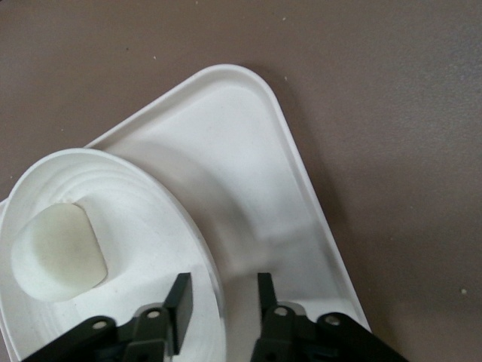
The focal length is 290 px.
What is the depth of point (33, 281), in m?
0.172
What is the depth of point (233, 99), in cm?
16.1
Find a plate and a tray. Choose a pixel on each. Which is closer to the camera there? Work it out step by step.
Plate: pixel (151, 241), depth ≈ 18.9 cm
Tray: pixel (213, 139), depth ≈ 16.7 cm
Comparison: 16.7 < 18.9
Closer to the camera: tray
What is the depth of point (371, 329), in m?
0.146
